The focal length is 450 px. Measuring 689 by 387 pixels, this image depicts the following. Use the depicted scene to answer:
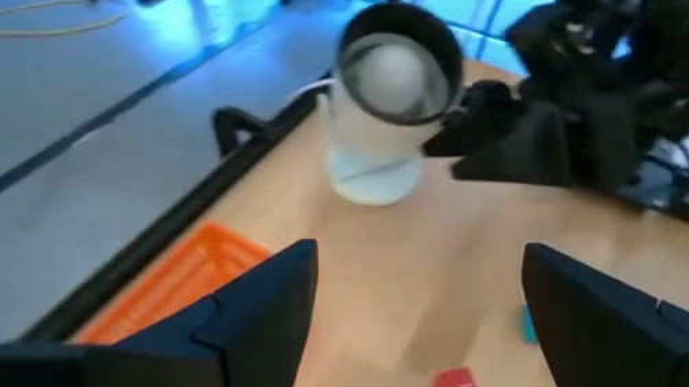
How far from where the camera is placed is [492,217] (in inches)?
18.49

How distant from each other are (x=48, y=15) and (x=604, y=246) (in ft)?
9.390

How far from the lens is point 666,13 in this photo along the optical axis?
0.880 ft

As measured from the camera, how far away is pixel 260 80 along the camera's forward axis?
211.7 cm

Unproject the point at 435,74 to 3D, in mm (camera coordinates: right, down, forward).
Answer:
(79, -103, 377)

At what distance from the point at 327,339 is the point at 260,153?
23.4 cm

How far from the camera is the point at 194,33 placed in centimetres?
237.2

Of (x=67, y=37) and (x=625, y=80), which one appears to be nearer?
(x=625, y=80)

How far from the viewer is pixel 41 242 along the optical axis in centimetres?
147.5

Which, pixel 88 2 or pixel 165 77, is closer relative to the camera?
pixel 165 77

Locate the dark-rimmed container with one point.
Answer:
(387,111)

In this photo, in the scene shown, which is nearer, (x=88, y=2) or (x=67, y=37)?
(x=67, y=37)

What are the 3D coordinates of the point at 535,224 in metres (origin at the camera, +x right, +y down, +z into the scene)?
(0.206, 0.033, 0.463)

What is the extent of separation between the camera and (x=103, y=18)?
7.945 feet

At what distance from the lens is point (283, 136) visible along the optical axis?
545 mm

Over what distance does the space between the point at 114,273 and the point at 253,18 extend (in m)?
2.366

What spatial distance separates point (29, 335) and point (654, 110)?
51.3 cm

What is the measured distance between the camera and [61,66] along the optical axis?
2.120 meters
